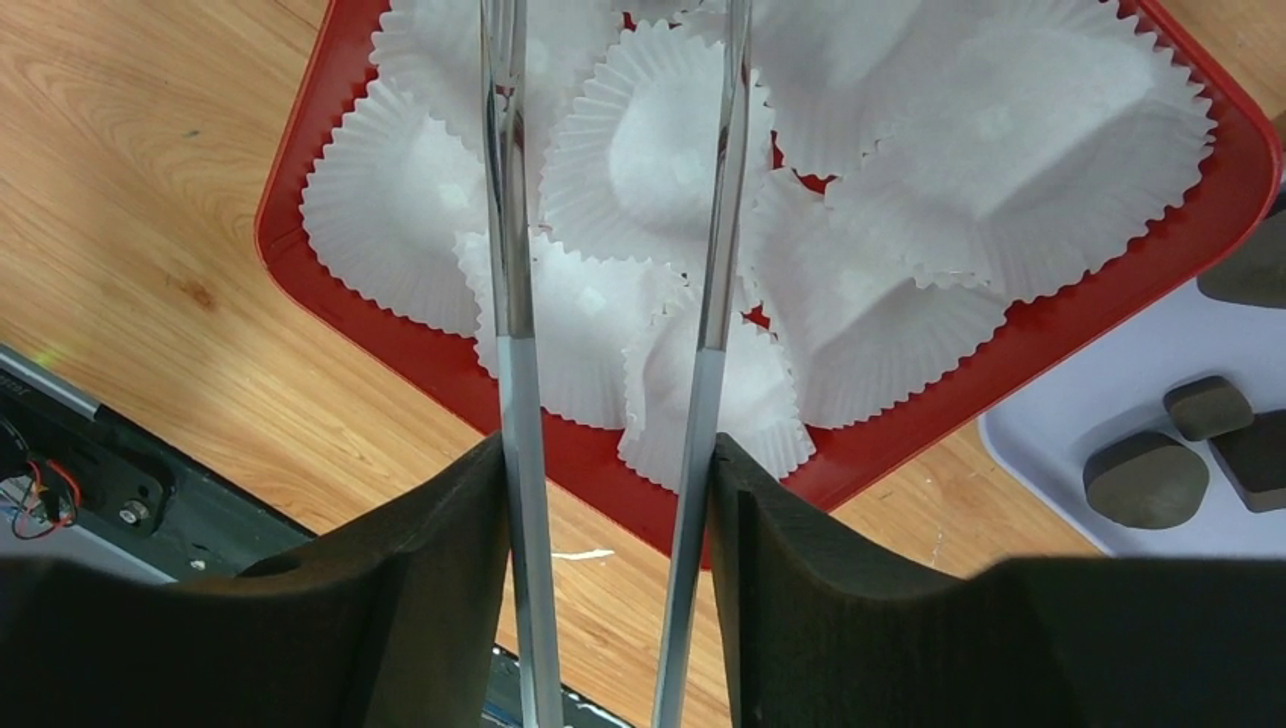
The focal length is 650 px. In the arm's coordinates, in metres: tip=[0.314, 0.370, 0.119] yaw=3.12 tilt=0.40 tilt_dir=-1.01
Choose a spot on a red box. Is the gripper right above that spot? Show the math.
Red box: pixel (1056, 325)
Spot straight below the gripper: (610, 446)
Error right in the image ≈ 0.101 m
Error up in the image ≈ 0.018 m
Image right, in the arm's axes = (cos(yaw), sin(yaw)) = (cos(3.12), sin(3.12)) = (-1.000, 0.022)
Image up, in the arm's axes = (-sin(yaw), cos(yaw)) = (-0.022, -1.000)
Move = error right * image right + error up * image up = 0.101 * (-1.000, 0.022) + 0.018 * (-0.022, -1.000) = (-0.101, -0.016) m
New position = tip + move = (0.314, 0.370) + (-0.101, -0.016) = (0.213, 0.354) m
Distance to move = sqrt((-0.101)^2 + (-0.016)^2) = 0.102 m
Lined up (within 0.02 m)? 0.102 >= 0.02, so no
